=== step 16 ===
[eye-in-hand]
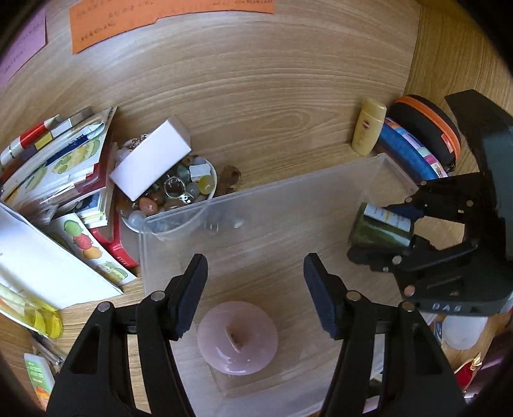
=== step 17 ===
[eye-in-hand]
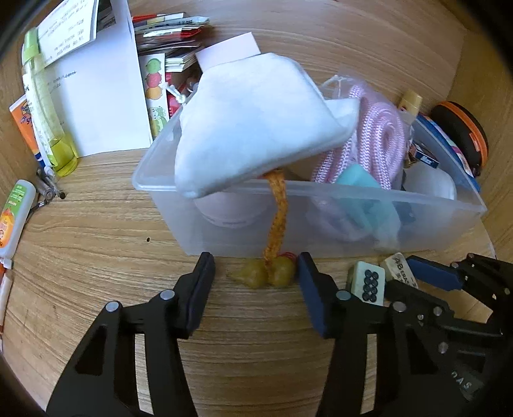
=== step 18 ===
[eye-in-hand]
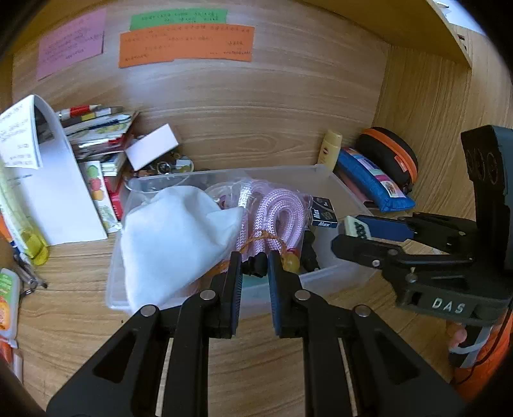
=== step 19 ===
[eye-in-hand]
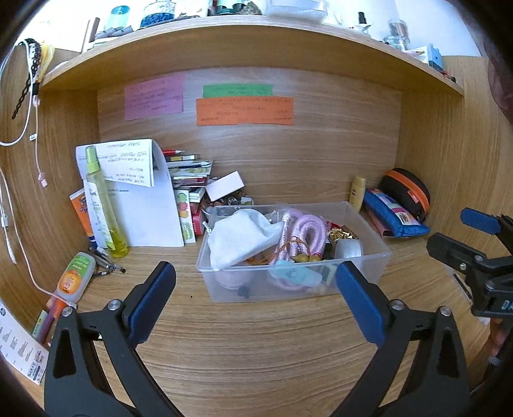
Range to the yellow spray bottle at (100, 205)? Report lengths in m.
0.262m

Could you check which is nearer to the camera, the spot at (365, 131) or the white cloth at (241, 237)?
The white cloth at (241, 237)

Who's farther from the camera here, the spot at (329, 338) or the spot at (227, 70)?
The spot at (227, 70)

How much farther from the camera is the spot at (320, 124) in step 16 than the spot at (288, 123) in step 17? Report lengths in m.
0.208m

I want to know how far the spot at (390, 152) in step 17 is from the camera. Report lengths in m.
0.128m

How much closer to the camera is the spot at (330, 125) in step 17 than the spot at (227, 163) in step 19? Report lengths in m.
0.352m

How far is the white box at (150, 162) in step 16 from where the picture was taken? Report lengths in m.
0.140m

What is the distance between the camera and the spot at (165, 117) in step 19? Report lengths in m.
0.365m

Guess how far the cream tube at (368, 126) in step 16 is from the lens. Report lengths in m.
0.265m

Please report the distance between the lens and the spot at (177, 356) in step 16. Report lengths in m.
0.131m

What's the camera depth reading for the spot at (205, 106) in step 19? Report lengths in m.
0.365m

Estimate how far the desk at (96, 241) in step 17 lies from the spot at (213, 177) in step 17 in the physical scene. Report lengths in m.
0.139m

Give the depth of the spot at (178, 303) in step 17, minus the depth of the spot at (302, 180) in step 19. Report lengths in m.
-0.388m

